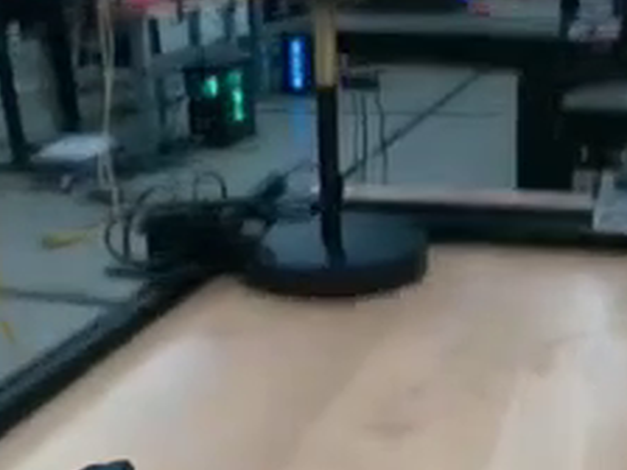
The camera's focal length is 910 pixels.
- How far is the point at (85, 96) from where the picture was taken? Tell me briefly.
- It's 5.30 meters away.
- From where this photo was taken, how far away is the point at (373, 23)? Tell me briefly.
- Looks like 1.33 meters.
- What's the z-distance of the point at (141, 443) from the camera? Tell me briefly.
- Its depth is about 0.47 meters.
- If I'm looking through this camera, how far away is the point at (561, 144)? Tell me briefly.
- Somewhere near 1.14 meters.
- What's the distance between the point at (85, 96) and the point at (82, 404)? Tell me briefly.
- About 5.00 meters, straight-line.
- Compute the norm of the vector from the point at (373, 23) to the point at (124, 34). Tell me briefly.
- Close to 3.98 meters.
